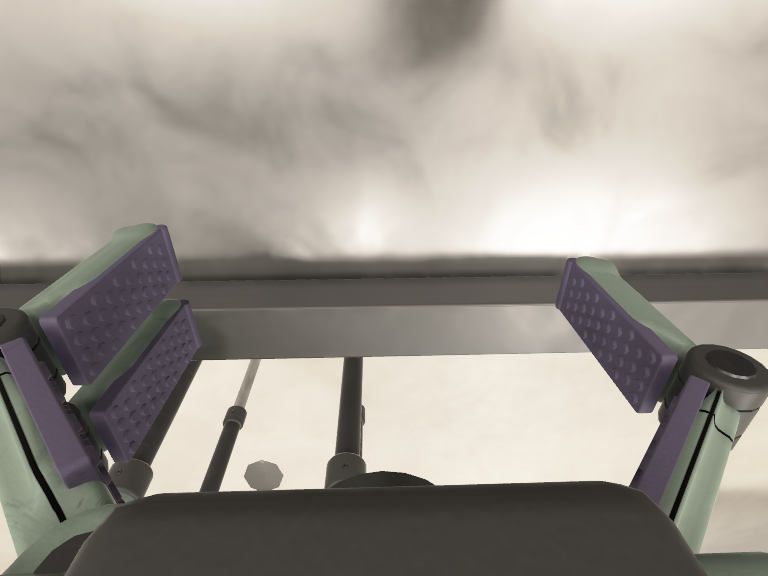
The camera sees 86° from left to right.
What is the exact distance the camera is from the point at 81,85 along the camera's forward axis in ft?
0.597

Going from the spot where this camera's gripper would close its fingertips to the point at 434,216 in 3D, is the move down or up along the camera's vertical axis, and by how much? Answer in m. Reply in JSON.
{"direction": "up", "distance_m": 0.037}

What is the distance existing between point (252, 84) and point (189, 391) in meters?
1.459

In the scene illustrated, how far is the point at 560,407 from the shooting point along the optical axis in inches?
60.11

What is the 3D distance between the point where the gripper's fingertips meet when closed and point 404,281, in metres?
0.101

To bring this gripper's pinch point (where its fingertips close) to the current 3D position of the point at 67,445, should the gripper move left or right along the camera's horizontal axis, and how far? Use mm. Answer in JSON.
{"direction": "left", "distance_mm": 39}

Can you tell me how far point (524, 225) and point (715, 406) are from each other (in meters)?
0.158

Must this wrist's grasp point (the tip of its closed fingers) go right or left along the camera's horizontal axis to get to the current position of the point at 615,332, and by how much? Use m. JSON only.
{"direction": "right", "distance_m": 0.062}

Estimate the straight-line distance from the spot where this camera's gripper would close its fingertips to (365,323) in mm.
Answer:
87

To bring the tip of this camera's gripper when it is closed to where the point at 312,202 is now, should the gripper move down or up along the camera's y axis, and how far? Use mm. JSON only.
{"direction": "up", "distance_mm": 43}

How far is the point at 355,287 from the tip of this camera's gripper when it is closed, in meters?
0.096

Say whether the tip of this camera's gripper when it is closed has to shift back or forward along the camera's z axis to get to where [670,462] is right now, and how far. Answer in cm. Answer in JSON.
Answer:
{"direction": "back", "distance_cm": 6.6}

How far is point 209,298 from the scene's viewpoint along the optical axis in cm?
21.8

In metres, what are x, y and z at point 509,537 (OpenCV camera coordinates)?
(0.006, 0.012, 0.020)

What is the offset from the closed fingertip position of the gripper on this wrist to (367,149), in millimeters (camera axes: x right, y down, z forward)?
(-5, -66, 67)

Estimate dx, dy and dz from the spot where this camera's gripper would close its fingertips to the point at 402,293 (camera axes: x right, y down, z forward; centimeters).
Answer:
(1.3, 0.4, 8.9)

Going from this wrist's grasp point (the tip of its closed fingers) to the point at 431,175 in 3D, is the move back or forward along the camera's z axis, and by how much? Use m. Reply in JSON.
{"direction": "forward", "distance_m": 0.075}

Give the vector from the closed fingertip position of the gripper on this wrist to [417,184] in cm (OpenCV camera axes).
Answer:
(2.0, -5.2, 7.7)

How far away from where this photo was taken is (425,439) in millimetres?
1596

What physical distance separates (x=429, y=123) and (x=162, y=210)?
0.468 ft
